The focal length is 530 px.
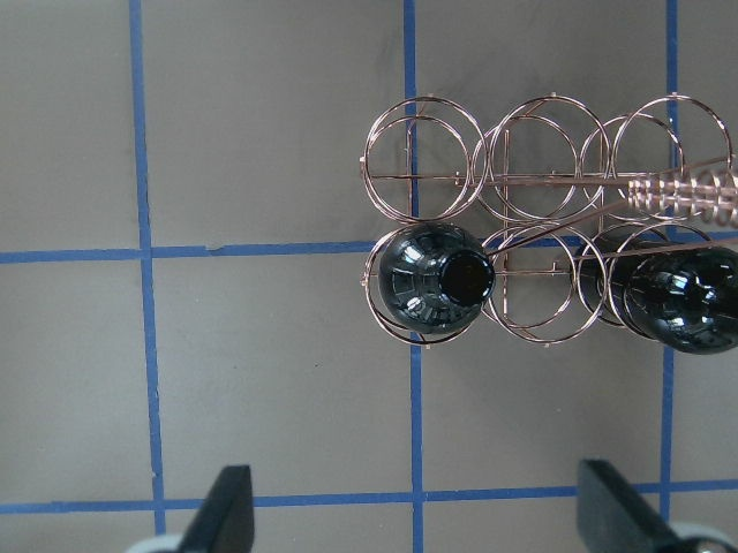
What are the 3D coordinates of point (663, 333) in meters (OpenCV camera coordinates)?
(0.184, 0.039, 0.340)

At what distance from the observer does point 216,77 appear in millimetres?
472

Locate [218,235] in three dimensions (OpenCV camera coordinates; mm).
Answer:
(-143, -34, 483)

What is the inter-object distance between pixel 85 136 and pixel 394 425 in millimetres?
384

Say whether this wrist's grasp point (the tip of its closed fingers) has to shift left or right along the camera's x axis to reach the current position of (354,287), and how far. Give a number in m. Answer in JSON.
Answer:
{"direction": "left", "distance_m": 0.030}

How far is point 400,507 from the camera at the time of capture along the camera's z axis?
19.93 inches

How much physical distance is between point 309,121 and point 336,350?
0.210 metres

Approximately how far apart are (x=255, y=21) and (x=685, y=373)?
1.672 feet

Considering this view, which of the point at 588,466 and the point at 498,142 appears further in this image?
the point at 498,142

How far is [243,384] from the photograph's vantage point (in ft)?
1.622

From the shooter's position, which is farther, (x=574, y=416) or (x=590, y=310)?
(x=574, y=416)

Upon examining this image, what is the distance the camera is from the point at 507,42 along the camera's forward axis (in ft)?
1.558

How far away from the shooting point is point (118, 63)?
470mm

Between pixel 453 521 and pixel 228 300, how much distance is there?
29.9 centimetres

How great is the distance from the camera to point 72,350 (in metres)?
0.489

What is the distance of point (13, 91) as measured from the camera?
1.542 ft

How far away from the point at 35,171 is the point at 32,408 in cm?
21.9

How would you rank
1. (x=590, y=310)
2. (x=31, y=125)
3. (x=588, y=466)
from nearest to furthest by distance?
(x=588, y=466)
(x=590, y=310)
(x=31, y=125)

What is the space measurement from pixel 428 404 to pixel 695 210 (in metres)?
0.364

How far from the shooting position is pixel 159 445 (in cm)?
49.7

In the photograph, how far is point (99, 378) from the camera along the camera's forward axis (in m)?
0.492

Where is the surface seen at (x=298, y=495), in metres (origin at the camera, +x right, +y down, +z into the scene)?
(-0.074, 0.211, 0.504)

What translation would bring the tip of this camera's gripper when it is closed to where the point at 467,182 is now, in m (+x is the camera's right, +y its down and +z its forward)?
(0.065, -0.135, 0.279)

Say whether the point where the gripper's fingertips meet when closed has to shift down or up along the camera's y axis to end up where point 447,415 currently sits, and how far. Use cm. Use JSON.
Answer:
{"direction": "down", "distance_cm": 7.4}

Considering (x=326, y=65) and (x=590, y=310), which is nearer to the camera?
(x=590, y=310)

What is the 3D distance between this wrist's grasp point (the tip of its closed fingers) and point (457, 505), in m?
0.389

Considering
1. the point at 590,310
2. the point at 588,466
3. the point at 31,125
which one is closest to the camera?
the point at 588,466
